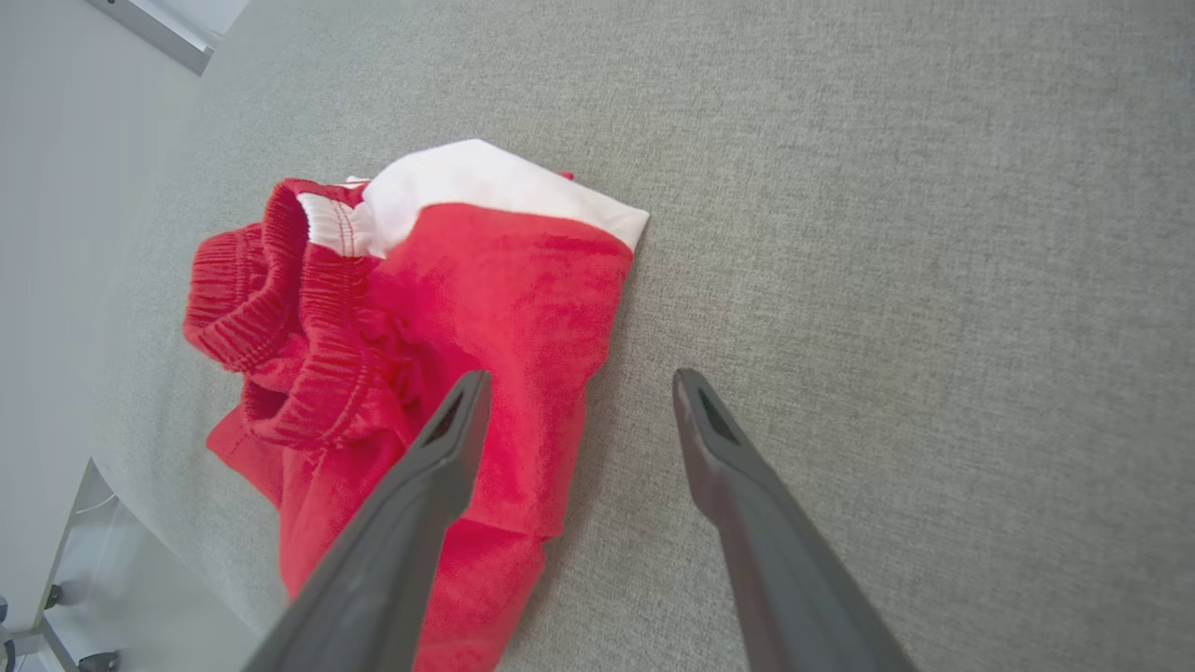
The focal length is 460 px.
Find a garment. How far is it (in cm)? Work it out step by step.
Pixel: (438, 328)
Opposite edges: (184, 334), (579, 442)
Apparent size = √((579 − 184)² + (442 − 334)²) = 409 px
Real size ≈ 13.6 cm
Depth = focal length × real size / apparent size = 460 × 13.6 / 409 = 15.3 cm
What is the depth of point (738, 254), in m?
0.144
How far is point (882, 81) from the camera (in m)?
0.140
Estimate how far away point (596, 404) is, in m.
0.154
